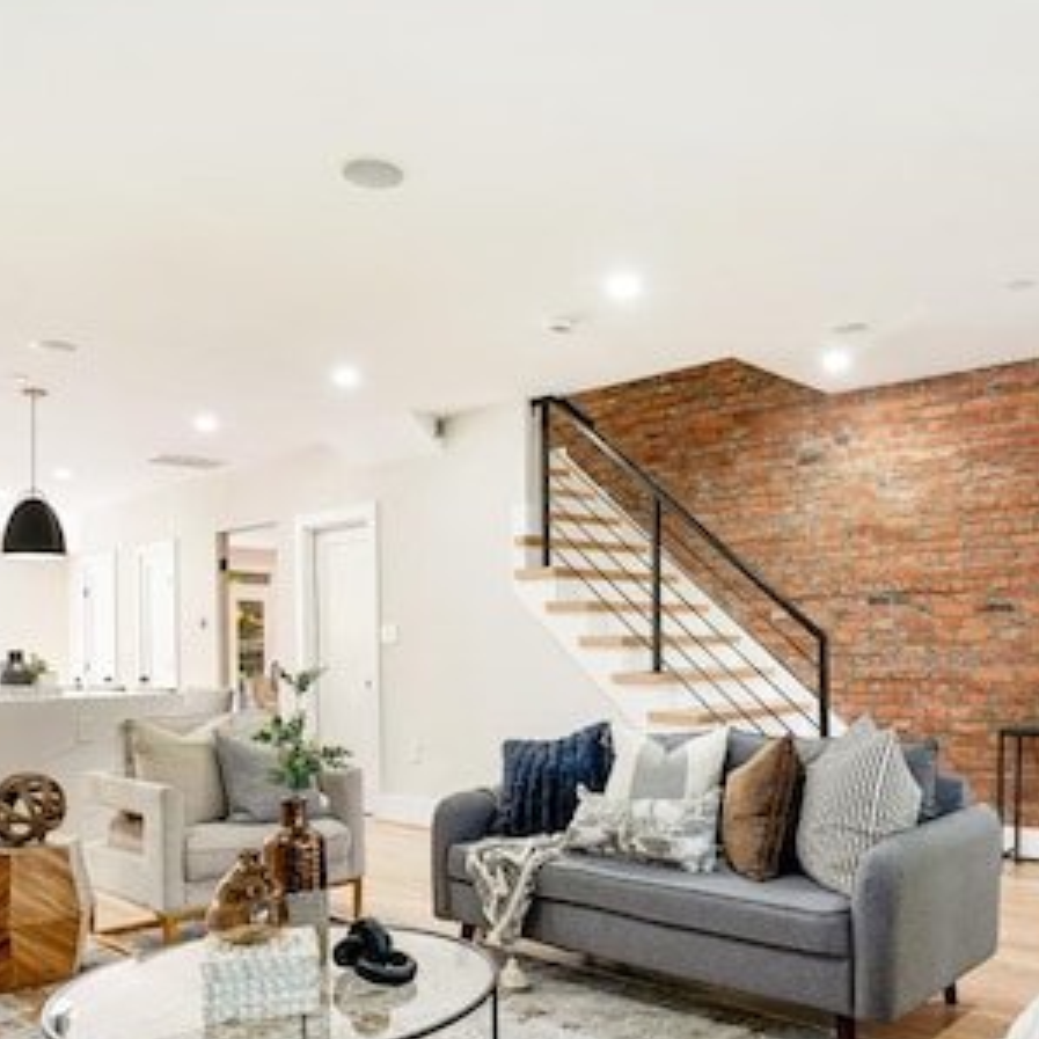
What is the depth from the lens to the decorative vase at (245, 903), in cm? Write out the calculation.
Edges: (247, 850), (247, 945)
Actual size parallel to the image plane ≈ 21.6 cm
Size in the image = 945 - 850 = 95 px
Focal length ≈ 1120 px
Distance from the camera = focal length · actual size / size in the image = 1120 · 21.6 / 95 = 254.7 cm
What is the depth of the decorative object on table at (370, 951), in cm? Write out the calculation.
Edges: (348, 927), (411, 981)
Actual size parallel to the image plane ≈ 19.3 cm
Size in the image = √((411 - 348)² + (981 - 927)²) = 83 px
Distance from the camera = focal length · actual size / size in the image = 1120 · 19.3 / 83 = 260.4 cm
